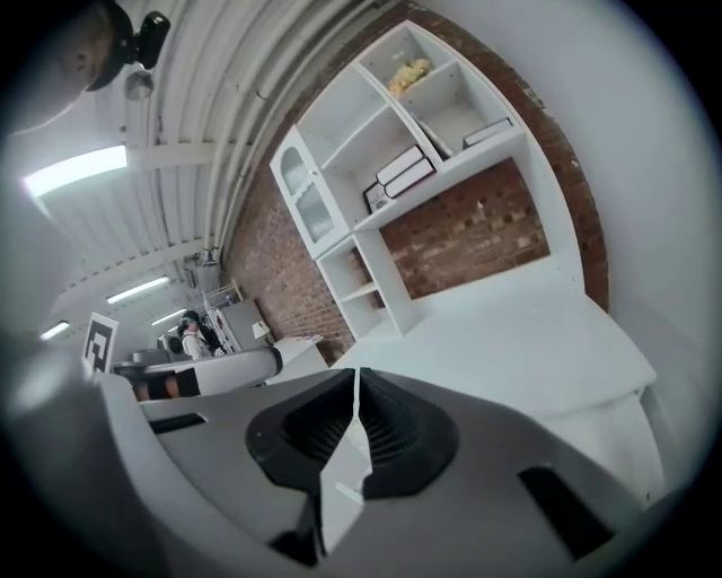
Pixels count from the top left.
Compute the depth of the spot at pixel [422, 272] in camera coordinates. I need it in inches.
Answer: 35.6 in
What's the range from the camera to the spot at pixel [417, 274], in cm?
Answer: 92.6 cm
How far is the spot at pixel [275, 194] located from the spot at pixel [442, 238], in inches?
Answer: 58.4 in
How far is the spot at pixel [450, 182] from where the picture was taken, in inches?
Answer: 21.9 in
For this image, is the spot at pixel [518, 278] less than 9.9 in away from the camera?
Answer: No
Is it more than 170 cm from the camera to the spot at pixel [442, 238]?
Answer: No
